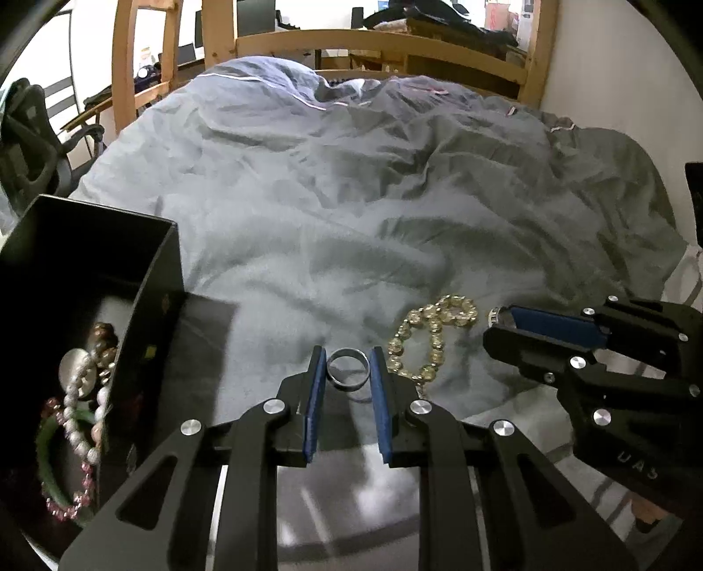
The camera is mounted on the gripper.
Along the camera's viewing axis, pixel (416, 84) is 424 millimeters out.
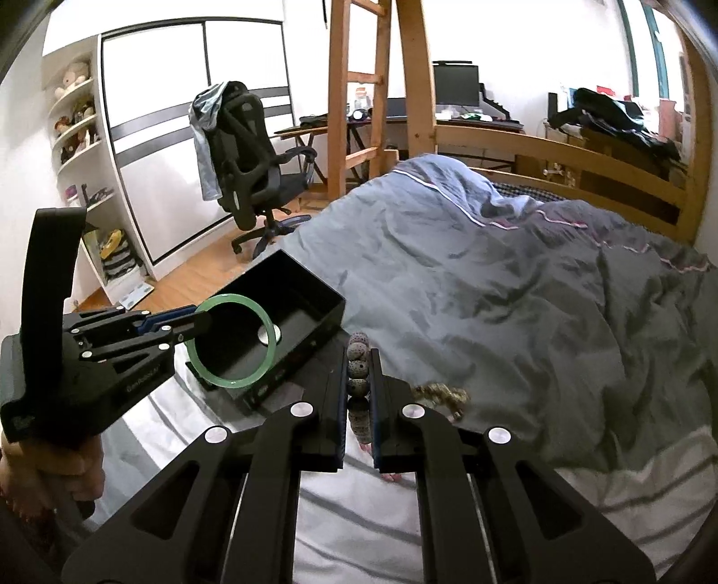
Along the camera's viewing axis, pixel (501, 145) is 723 millimeters out.
